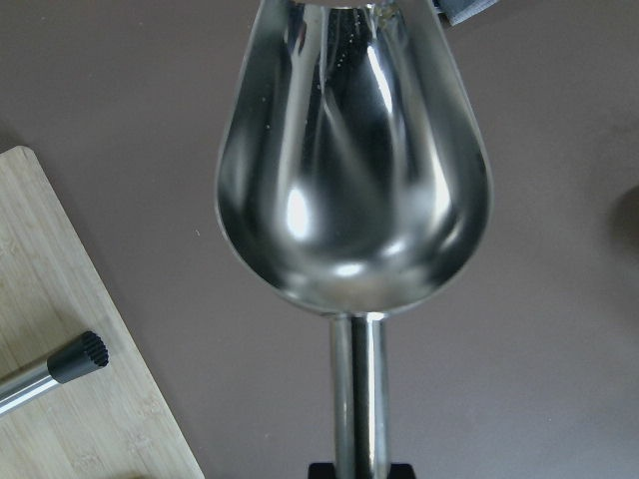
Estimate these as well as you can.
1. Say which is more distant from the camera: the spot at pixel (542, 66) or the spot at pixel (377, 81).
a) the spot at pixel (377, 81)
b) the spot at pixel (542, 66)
b
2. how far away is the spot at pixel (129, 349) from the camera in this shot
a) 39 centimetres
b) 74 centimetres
a
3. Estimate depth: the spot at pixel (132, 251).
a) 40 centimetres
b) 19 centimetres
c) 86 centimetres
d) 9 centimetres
a
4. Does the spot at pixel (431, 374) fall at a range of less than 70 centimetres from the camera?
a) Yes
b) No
a
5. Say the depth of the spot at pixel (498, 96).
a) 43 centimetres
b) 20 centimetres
a
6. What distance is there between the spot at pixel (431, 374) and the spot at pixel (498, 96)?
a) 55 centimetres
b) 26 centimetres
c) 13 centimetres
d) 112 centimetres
b
